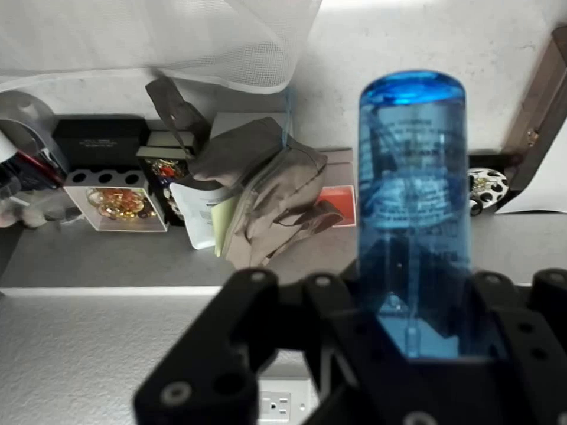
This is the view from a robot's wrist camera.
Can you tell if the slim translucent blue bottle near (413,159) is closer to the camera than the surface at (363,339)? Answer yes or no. no
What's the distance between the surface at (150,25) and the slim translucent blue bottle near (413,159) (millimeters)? 409 millimetres
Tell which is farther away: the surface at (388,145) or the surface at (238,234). the surface at (238,234)
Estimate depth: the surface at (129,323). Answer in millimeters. 607 millimetres
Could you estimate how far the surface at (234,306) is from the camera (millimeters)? 112 millimetres
